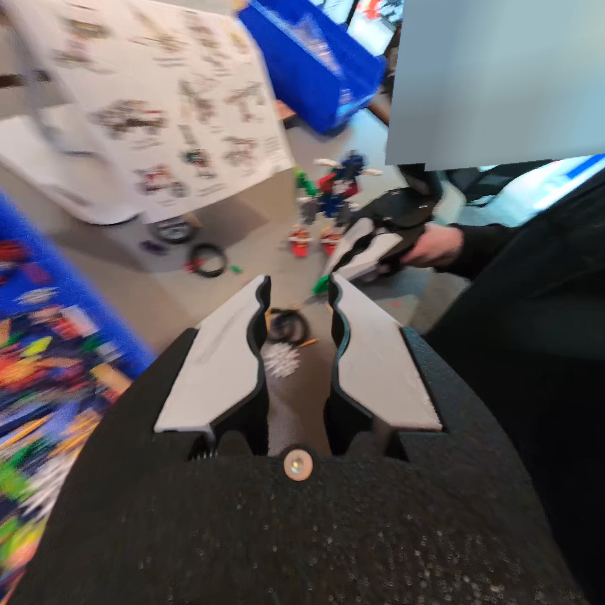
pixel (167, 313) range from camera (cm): 27
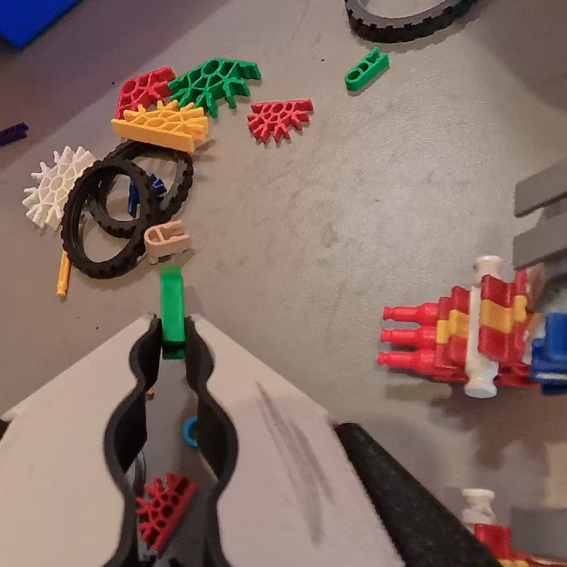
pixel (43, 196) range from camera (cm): 22
